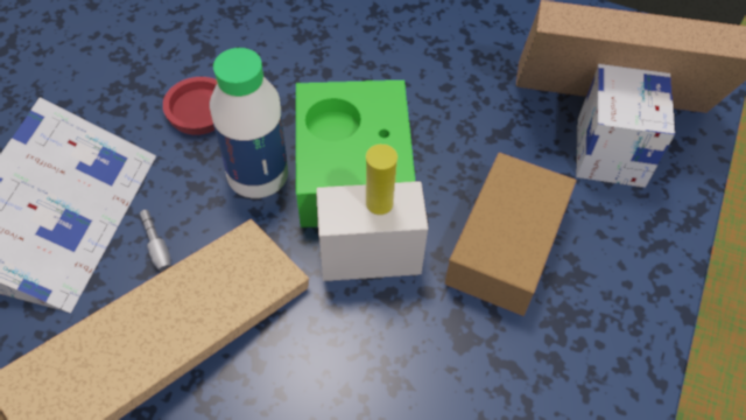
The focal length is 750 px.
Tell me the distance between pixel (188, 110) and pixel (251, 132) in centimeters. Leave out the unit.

12.7

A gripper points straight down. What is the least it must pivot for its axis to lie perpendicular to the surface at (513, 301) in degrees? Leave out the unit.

90

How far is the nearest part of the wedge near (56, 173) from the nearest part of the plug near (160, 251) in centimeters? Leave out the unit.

1.6

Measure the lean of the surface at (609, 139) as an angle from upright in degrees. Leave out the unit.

0

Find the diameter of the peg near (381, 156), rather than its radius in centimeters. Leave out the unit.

1.8

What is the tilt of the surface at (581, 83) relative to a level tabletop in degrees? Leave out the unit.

67

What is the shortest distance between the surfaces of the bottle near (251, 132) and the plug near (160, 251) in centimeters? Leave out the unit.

6.1

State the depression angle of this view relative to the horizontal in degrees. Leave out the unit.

57

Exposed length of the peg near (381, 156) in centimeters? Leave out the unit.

5.0

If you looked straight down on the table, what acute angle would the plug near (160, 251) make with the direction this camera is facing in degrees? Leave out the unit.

27

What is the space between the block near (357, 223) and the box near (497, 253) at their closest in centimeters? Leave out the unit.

1.8

